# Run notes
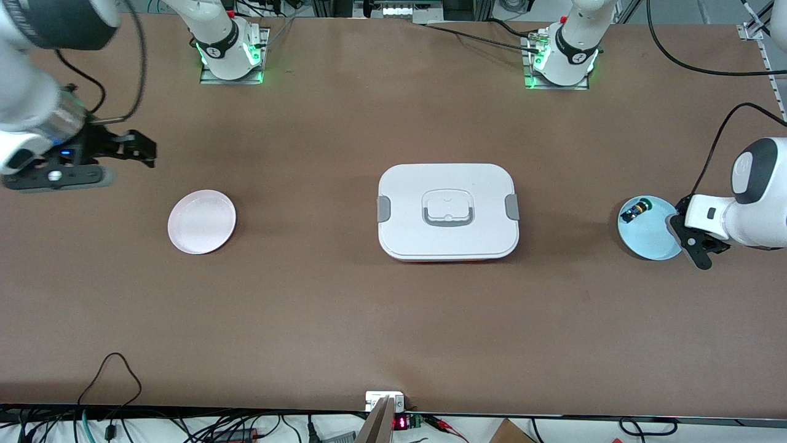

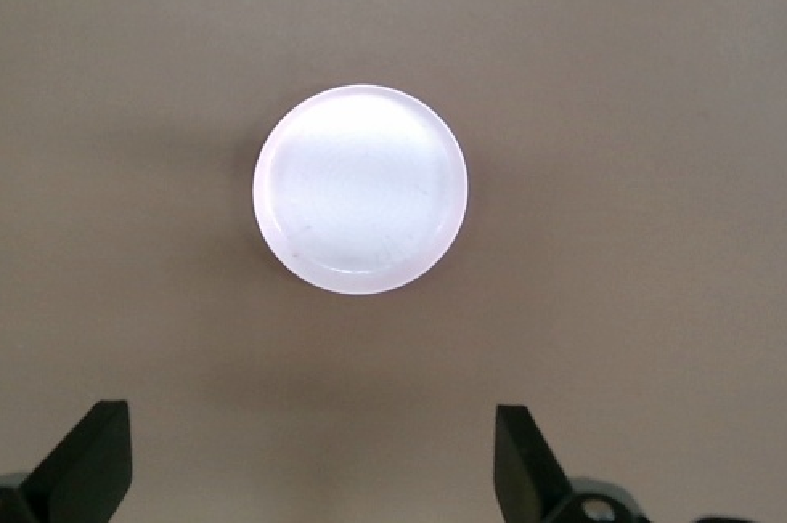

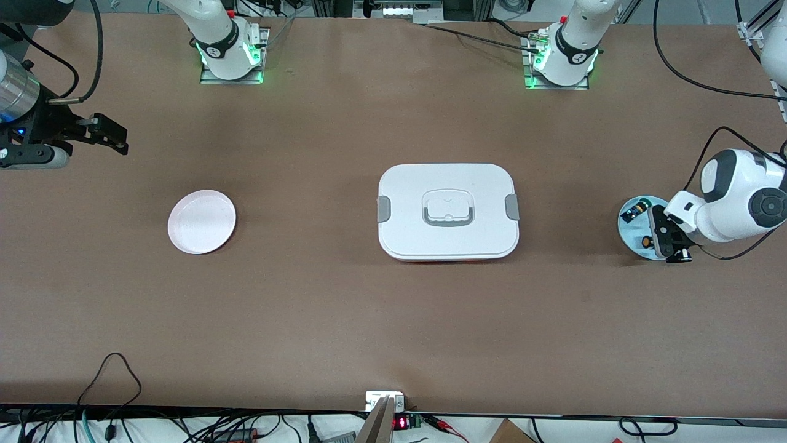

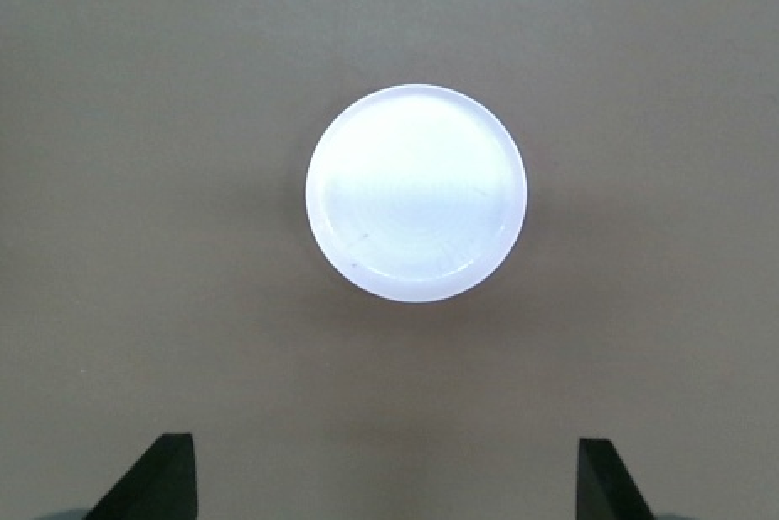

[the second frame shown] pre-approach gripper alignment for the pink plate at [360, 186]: Right by 16 mm and up by 21 mm
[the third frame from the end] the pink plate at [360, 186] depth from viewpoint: 546 mm
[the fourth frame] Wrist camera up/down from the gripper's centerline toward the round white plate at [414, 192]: Up
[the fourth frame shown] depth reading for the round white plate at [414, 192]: 559 mm
